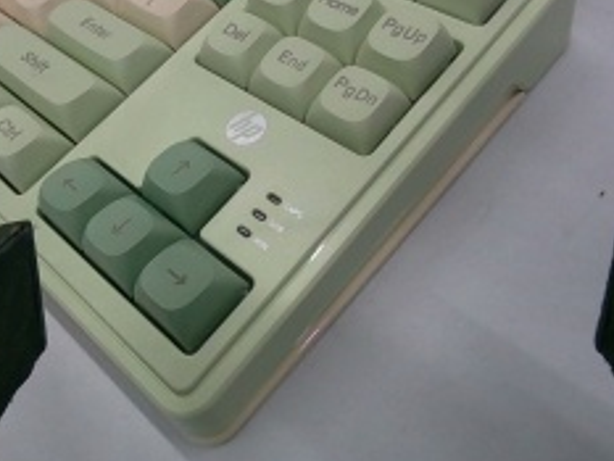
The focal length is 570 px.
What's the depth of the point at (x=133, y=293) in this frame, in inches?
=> roughly 4.6 in
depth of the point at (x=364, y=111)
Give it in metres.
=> roughly 0.127 m
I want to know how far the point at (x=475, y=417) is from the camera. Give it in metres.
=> roughly 0.123 m
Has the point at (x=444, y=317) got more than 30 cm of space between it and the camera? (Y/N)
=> N
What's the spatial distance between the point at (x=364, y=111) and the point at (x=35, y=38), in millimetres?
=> roughly 100 mm
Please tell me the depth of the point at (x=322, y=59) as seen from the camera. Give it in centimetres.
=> roughly 13.5 cm
